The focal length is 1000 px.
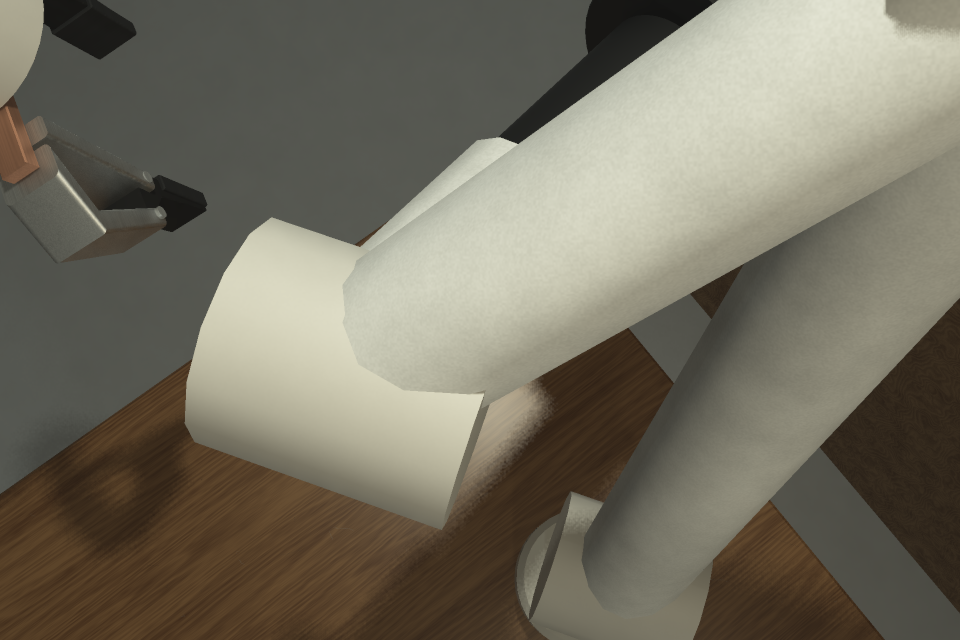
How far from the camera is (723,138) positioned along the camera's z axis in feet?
0.581

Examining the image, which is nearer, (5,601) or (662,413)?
(662,413)

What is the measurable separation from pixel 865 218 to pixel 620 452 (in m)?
0.434

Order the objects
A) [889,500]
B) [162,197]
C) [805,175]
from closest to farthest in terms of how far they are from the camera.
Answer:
[805,175] → [162,197] → [889,500]

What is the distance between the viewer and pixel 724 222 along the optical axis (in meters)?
0.186

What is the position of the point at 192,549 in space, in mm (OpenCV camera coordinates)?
(-176, 141, 612)

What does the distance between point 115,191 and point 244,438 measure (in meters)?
0.157

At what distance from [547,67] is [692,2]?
4.242 ft

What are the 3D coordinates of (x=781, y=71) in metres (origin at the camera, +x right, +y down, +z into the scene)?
(0.052, -0.042, 0.171)

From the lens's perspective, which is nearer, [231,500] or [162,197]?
[162,197]

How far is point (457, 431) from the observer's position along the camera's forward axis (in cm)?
22.4

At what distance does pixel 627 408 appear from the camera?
63.8 centimetres

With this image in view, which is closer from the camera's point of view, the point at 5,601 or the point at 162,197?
the point at 162,197

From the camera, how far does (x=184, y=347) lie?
1.429m

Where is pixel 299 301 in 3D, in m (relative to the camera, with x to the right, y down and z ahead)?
(-0.042, -0.004, 0.230)

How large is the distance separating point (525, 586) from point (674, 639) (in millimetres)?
163

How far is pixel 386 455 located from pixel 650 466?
0.135 metres

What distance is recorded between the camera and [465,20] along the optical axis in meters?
1.566

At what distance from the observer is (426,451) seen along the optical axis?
0.226 m

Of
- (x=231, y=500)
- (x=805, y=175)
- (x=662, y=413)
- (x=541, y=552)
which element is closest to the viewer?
(x=805, y=175)

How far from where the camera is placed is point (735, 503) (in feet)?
1.046

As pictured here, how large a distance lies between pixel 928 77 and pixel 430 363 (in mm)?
113

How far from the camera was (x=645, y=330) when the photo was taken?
4.741 ft
